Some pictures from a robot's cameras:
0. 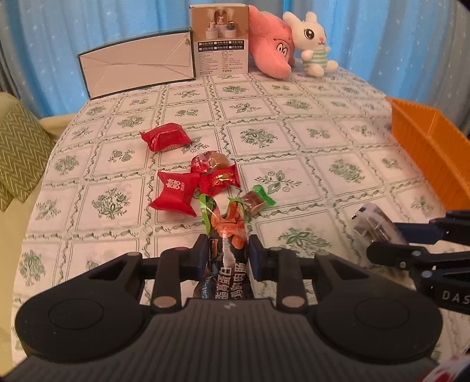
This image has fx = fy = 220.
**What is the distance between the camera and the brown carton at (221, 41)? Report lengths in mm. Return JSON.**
{"answer_mm": 437}

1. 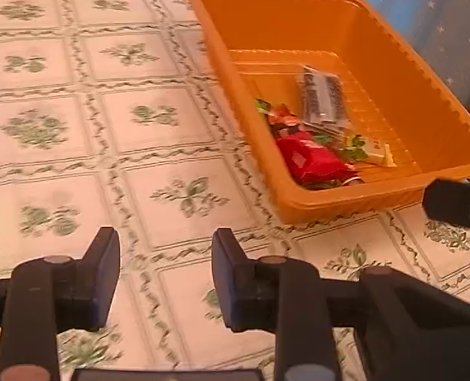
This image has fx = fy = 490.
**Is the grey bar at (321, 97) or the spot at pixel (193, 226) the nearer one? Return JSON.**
{"answer": "spot at pixel (193, 226)"}

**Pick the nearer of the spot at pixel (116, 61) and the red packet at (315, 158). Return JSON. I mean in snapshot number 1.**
{"answer": "red packet at (315, 158)"}

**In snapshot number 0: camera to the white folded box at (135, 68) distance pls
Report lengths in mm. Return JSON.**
{"answer_mm": 421}

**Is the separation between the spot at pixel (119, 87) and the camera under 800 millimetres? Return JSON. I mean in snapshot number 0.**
{"answer": true}

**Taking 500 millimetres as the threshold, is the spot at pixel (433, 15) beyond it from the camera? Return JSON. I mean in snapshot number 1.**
{"answer": true}

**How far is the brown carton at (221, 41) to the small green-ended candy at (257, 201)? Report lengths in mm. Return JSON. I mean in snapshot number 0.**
{"answer_mm": 419}

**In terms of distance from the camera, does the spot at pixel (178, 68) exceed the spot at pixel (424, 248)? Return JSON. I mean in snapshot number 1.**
{"answer": true}

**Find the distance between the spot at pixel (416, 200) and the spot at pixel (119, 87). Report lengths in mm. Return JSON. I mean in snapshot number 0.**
{"answer_mm": 628}

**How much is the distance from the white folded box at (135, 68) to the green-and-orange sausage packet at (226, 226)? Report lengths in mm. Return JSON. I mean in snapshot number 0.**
{"answer_mm": 457}

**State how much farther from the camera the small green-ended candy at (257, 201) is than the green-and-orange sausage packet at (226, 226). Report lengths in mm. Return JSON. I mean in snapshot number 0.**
{"answer_mm": 70}

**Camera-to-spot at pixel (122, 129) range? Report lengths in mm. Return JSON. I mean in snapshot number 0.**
{"answer_mm": 333}

